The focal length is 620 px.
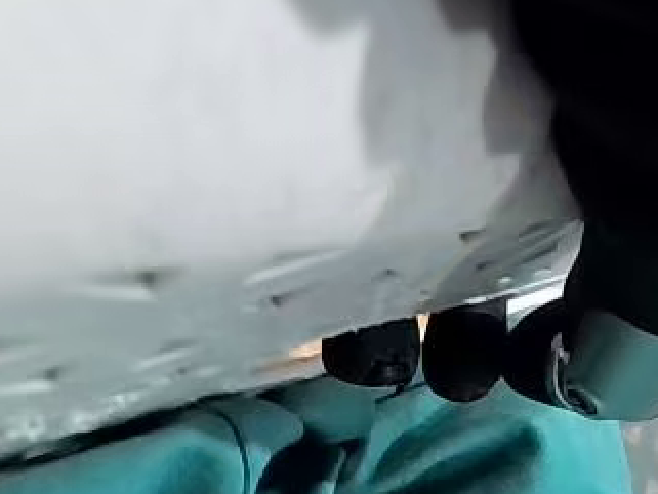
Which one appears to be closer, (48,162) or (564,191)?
(48,162)

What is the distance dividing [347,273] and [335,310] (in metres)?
0.015

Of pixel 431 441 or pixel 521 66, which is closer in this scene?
pixel 521 66

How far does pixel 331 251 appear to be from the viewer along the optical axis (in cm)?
6.7

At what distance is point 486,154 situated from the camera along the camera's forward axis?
72 millimetres

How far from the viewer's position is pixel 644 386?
86 millimetres

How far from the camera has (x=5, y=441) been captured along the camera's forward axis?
8.7 cm

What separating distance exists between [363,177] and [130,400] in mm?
48

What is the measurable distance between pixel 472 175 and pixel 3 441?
0.232 feet

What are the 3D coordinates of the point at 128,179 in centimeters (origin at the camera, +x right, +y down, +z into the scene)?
(-1.5, -0.5, 5.0)

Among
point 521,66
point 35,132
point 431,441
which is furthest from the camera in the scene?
point 431,441

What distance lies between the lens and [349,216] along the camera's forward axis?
63 mm

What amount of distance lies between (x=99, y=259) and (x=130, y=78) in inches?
0.62

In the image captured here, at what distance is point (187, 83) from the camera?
48 millimetres

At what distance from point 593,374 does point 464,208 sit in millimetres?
38

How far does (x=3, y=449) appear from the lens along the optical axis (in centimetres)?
8.7

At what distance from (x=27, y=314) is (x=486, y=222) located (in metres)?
0.053

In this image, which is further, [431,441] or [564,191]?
[431,441]

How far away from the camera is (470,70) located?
65 millimetres

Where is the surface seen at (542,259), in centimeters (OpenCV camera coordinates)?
(3.5, 0.2, 9.8)

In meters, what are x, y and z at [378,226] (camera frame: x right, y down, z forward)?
(0.005, -0.002, 0.066)

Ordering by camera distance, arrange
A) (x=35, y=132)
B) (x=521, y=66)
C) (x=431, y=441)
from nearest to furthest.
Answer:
1. (x=35, y=132)
2. (x=521, y=66)
3. (x=431, y=441)

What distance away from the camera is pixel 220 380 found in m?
0.093
